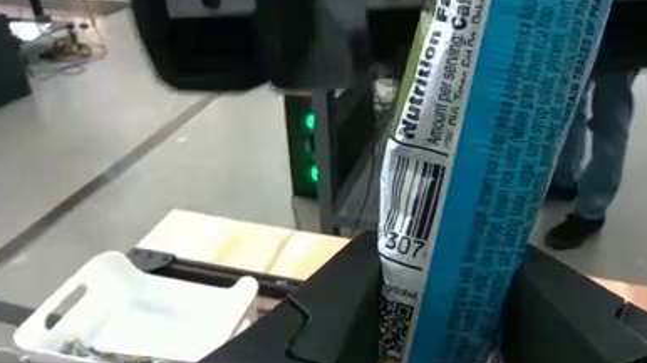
the camera and the surface at (594, 189) more than 3 m apart?
=> no
How far does the camera sit from the surface at (302, 112)?
=> 1.99 m
Which sits closer to the camera, the surface at (166, 176) or the surface at (315, 206), in this frame?
=> the surface at (315, 206)
Please verify whether the lens is less than 4.9 m from the surface at (39, 243).
=> yes
If I drew a straight line from the surface at (631, 25) to the surface at (39, 243), how long would it be?
=> 2.37 m
The surface at (258, 158) is how far from the camera?
=> 2.64 m
